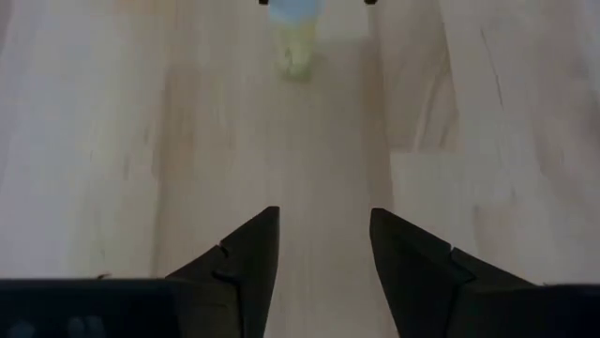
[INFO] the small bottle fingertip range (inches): 4
